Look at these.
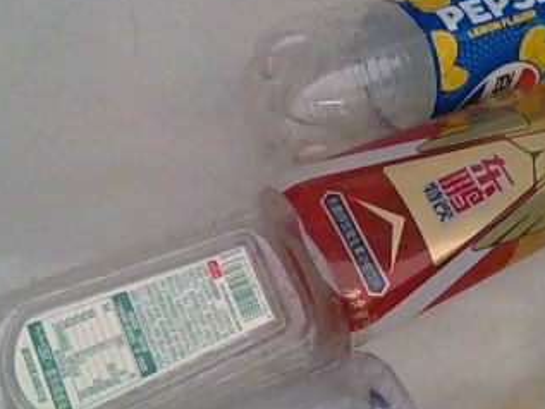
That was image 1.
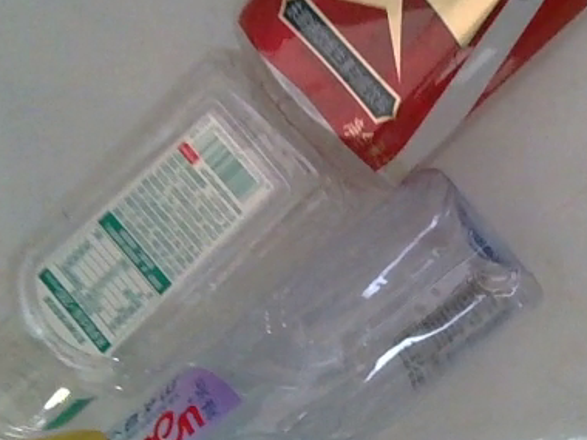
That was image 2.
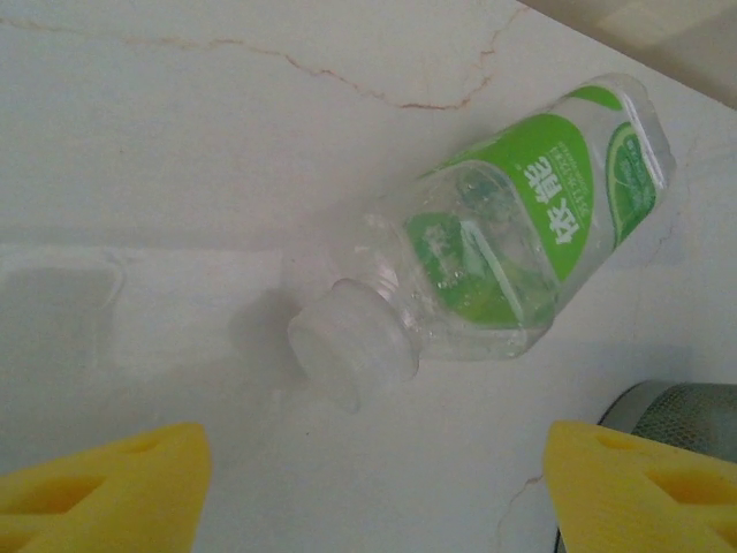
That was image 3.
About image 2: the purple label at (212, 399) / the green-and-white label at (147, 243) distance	5 centimeters
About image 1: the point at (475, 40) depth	27 centimeters
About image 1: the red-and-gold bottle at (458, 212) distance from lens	23 centimeters
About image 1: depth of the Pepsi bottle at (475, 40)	27 centimeters
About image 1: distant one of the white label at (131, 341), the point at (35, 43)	The point at (35, 43)
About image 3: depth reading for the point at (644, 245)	28 centimeters
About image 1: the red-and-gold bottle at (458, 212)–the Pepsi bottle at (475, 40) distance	8 centimeters
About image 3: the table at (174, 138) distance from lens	12 centimeters
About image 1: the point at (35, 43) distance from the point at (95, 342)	15 centimeters
